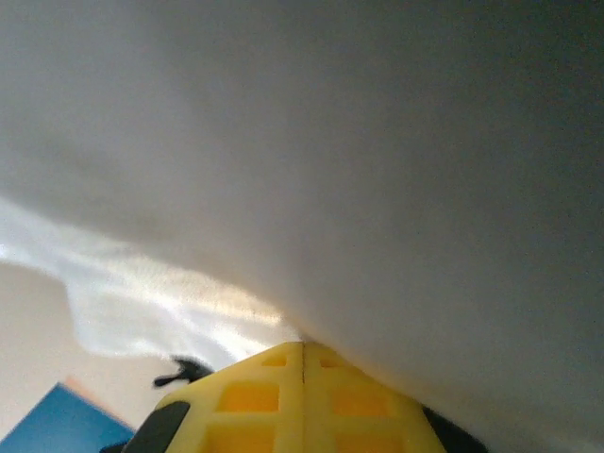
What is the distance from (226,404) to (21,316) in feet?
1.956

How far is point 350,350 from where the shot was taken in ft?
0.255

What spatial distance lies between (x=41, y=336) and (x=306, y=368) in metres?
0.612

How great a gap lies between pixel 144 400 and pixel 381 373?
720 mm

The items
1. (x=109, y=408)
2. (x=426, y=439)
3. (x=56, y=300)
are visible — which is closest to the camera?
(x=426, y=439)

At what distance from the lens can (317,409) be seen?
61 millimetres

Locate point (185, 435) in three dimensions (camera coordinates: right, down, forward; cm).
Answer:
(-1.7, 3.1, 5.5)

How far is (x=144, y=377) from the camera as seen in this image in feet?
2.170

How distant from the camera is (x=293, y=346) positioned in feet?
0.280

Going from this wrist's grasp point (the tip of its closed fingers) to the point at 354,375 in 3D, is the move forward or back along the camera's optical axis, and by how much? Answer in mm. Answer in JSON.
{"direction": "back", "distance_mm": 21}

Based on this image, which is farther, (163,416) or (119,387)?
(119,387)

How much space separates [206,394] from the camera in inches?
2.59

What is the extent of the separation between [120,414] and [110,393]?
48 mm

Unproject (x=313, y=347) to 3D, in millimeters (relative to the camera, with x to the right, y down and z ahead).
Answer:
(3, 27, 84)

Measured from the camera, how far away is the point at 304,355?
0.081m

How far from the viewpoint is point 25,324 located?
521 mm

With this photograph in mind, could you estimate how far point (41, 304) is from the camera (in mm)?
532

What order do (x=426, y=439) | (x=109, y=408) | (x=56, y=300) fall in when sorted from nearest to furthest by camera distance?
(x=426, y=439)
(x=56, y=300)
(x=109, y=408)

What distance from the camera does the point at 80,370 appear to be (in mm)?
580

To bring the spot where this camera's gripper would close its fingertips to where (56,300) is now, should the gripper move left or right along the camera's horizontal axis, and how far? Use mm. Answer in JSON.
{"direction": "left", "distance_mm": 364}

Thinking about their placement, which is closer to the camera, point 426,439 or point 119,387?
point 426,439

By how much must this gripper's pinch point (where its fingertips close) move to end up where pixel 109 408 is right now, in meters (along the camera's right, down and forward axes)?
(-0.322, 0.273, 0.525)

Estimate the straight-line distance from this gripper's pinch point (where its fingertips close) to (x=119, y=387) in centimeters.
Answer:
66.3

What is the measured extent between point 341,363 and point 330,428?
2.1 cm

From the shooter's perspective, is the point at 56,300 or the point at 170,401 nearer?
the point at 170,401

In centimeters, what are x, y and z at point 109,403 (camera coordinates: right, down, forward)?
(-32.0, 29.8, 61.9)
